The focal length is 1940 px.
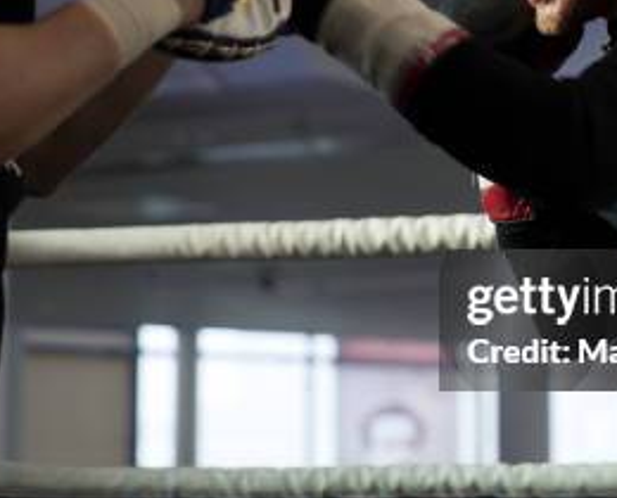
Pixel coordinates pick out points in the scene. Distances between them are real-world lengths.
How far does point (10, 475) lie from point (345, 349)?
1203 centimetres

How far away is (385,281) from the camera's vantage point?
37.6 ft

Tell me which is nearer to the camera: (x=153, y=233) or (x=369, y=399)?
(x=153, y=233)

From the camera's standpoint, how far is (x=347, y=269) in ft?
36.4

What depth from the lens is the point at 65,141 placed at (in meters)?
1.49

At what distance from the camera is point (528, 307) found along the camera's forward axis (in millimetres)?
1778

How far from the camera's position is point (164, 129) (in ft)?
24.1

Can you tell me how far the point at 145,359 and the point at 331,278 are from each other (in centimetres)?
222

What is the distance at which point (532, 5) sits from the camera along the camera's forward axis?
1.74m

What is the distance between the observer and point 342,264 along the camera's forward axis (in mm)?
10981

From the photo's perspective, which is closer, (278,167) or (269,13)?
(269,13)

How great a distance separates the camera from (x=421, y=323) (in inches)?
510

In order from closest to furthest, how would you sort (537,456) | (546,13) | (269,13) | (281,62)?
1. (269,13)
2. (546,13)
3. (281,62)
4. (537,456)

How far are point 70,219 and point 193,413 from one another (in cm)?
448

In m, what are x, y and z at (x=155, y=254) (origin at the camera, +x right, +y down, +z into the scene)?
(-0.19, 0.01, 2.37)

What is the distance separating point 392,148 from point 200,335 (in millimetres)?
6115

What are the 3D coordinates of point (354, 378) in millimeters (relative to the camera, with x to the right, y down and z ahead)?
(342, 953, 14435)

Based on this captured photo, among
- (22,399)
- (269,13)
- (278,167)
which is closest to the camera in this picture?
(269,13)

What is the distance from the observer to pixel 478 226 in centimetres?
218

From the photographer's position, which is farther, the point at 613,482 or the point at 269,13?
the point at 613,482

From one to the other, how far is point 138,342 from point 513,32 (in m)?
11.5

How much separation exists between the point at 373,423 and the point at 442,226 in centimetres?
1242

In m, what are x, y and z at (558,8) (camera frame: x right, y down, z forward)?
(0.22, -0.21, 1.69)
